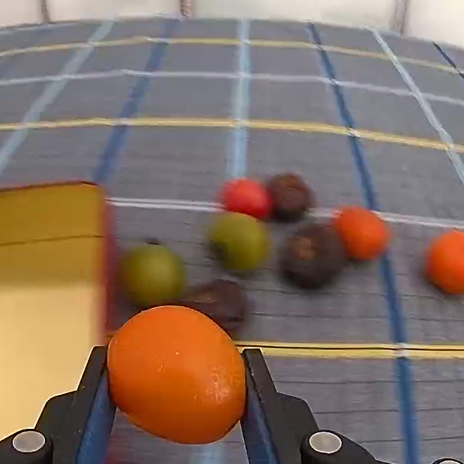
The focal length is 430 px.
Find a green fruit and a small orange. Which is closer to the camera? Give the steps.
Green fruit: pixel (240, 242), depth ≈ 23.8 cm
Small orange: pixel (178, 381), depth ≈ 9.8 cm
Compare the depths: 9.8 < 23.8
Closer: small orange
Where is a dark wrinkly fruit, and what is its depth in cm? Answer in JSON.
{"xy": [314, 257], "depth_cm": 23.5}
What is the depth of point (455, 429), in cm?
17.7
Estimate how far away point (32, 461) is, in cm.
7.0
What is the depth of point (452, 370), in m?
0.20
